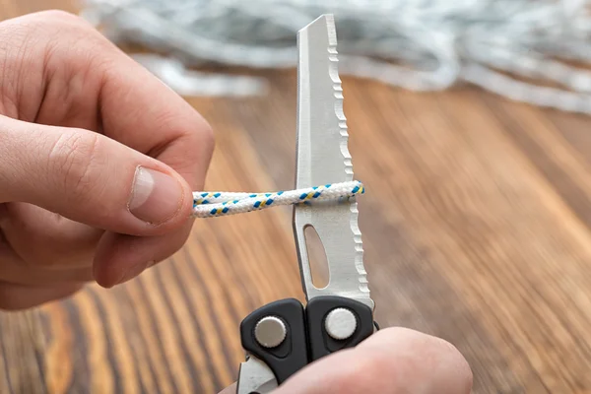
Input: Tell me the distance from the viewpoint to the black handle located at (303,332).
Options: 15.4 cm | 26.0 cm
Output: 26.0 cm
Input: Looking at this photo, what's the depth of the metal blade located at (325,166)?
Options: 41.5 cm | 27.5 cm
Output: 27.5 cm
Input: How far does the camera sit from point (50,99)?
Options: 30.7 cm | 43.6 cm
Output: 30.7 cm
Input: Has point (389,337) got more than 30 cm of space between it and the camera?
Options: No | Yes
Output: No
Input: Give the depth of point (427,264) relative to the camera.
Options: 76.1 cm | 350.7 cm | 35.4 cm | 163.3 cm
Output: 35.4 cm
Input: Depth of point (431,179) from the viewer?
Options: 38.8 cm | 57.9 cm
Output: 38.8 cm
